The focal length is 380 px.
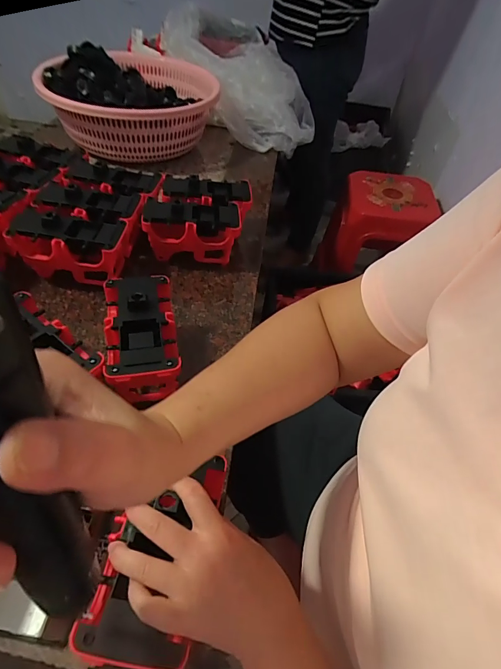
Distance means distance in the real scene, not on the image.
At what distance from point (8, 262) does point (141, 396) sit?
33.3cm

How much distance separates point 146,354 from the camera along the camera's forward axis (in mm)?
413

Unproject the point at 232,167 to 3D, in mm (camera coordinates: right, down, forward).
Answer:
(-44, -412, 936)

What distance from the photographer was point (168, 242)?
1.979 feet

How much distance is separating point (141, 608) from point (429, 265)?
0.981ft

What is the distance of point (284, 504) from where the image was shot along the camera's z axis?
593mm

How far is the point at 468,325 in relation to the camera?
0.209 meters

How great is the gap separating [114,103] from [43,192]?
0.881 feet

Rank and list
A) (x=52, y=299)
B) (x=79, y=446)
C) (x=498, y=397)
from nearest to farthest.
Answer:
(x=79, y=446) → (x=498, y=397) → (x=52, y=299)

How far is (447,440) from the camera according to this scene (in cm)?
20.2

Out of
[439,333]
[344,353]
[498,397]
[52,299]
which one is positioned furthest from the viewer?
[52,299]

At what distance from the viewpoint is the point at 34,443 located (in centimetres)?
10.3

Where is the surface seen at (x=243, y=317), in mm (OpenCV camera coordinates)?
(-11, -26, 588)

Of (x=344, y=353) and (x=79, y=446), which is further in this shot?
(x=344, y=353)

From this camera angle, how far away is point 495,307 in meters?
0.199

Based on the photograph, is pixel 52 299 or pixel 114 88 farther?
pixel 114 88

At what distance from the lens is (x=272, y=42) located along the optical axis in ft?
3.488

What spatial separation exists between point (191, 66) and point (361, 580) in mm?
1083

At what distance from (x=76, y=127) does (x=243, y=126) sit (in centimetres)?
39.0

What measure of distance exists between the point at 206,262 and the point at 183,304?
0.324 ft

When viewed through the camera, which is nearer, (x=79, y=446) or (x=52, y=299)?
(x=79, y=446)

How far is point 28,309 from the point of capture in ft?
1.435

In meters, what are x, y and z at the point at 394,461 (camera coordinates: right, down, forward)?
(0.085, 0.075, 0.224)
